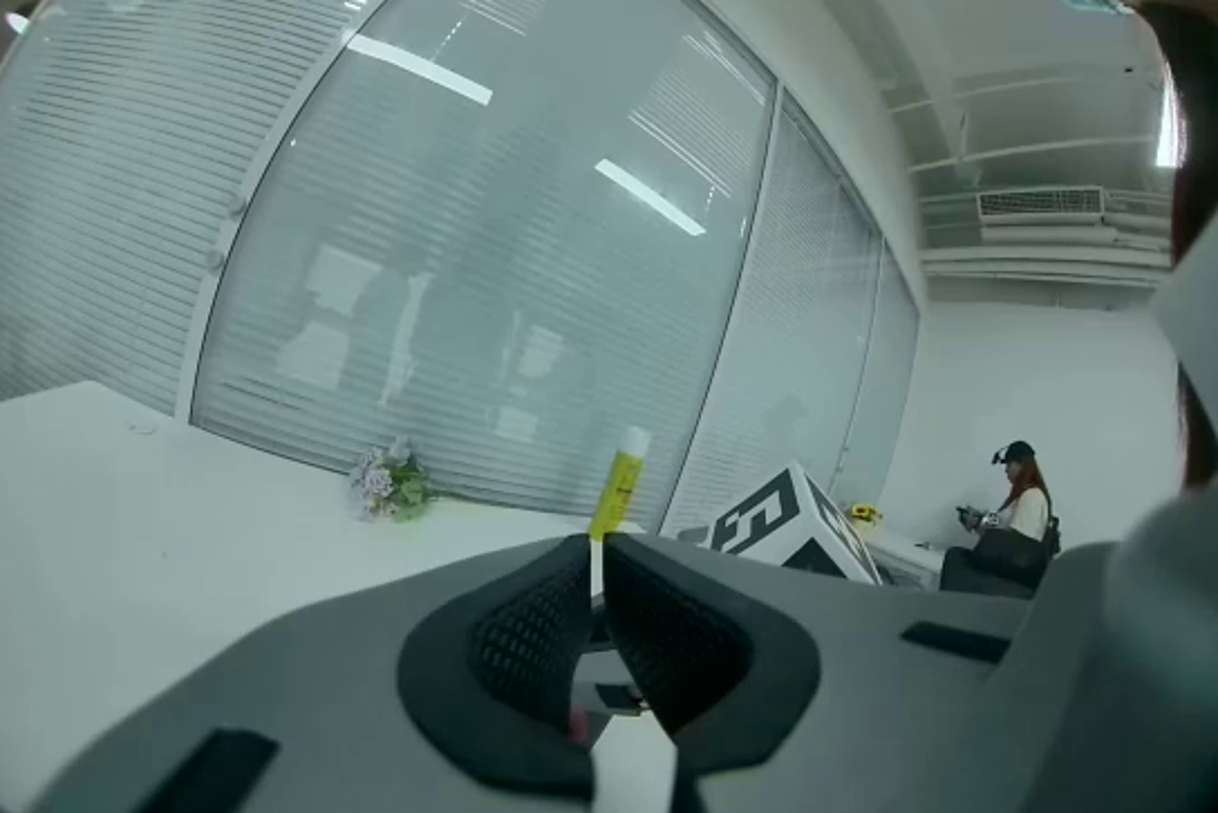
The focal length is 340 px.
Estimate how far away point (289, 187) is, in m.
0.415
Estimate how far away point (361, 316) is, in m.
0.508
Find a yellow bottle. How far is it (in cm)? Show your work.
Location: (623, 478)
Edge pixels: (600, 539), (641, 430)
Size in pixels = √((641 − 600)² + (539 − 430)²) = 116 px
Real size ≈ 23.6 cm
Depth = focal length × real size / size in pixels = 340 × 23.6 / 116 = 69.2 cm
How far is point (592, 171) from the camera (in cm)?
65.9
